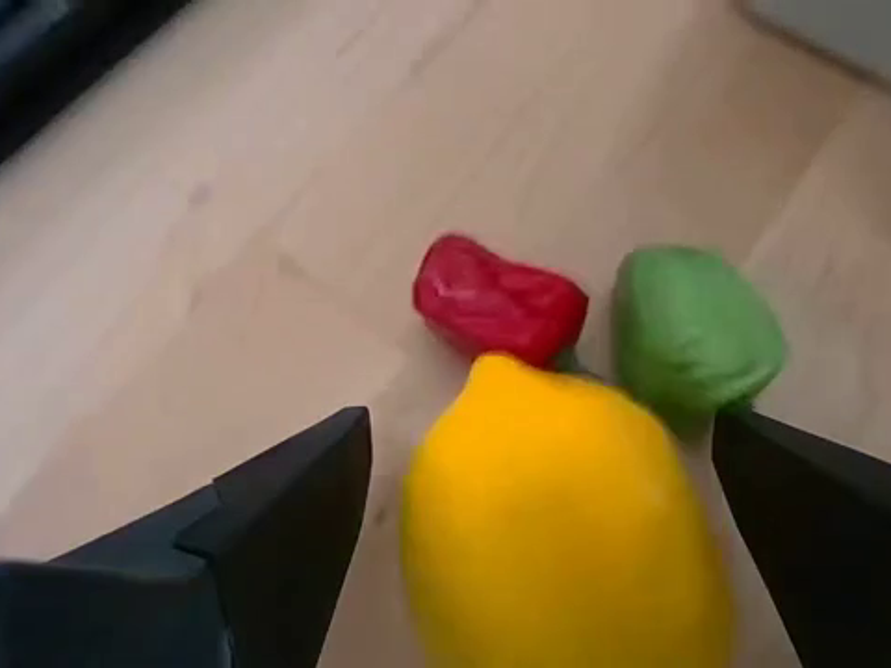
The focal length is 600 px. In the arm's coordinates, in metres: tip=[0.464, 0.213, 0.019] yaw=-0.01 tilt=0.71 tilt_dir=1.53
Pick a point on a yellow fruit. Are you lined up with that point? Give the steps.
Yellow fruit: at (563, 520)
Going straight down, the gripper lands at: (545, 445)
Gap right in the image: about -0.002 m
Gap up in the image: about -0.015 m
Image right, in the arm's axes = (cos(yaw), sin(yaw)) = (cos(-0.01), sin(-0.01)) = (1.000, -0.010)
Image up, in the arm's axes = (-sin(yaw), cos(yaw)) = (0.010, 1.000)
Move = gap right * image right + gap up * image up = -0.002 * (1.000, -0.010) + (-0.015) * (0.010, 1.000) = (-0.002, -0.015) m
Target = tip + move = (0.464, 0.213) + (-0.002, -0.015) = (0.462, 0.198) m
Length of the move = sqrt((-0.002)^2 + (-0.015)^2) = 0.015 m
Lined up (within 0.02 m)? 0.015 < 0.02, so yes
